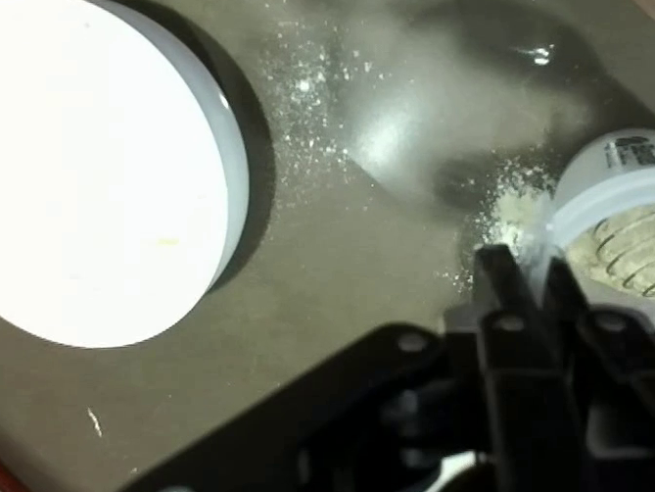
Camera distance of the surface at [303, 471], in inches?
3.8
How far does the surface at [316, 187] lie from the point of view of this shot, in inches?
14.6
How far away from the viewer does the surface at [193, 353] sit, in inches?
17.0
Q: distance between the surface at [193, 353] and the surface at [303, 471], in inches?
13.6
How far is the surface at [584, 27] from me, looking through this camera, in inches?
12.0
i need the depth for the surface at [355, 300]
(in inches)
15.2
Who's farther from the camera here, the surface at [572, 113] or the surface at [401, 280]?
surface at [401, 280]
